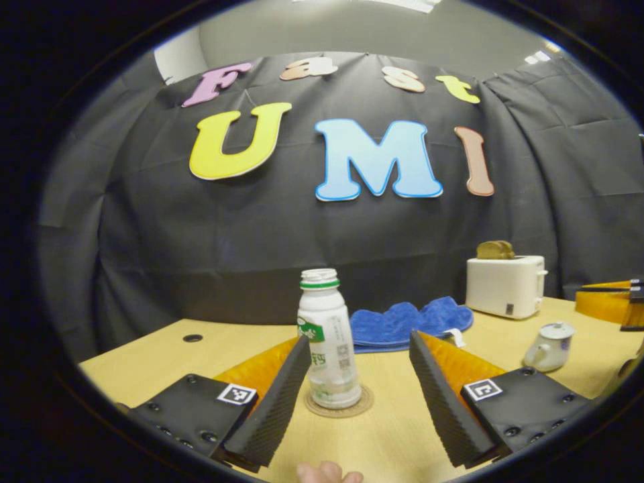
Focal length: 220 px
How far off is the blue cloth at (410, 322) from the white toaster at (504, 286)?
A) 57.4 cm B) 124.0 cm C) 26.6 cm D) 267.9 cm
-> C
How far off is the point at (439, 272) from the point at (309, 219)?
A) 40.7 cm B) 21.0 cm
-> A
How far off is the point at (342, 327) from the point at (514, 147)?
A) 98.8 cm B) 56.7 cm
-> A
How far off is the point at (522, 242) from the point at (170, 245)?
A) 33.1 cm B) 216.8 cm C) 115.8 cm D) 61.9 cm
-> C
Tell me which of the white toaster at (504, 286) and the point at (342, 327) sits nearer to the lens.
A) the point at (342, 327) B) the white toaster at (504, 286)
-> A
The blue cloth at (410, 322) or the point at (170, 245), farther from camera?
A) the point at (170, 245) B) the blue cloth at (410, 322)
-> A
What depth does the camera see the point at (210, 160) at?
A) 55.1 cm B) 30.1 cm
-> A
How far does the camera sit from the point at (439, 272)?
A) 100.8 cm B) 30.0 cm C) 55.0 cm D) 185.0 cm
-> C
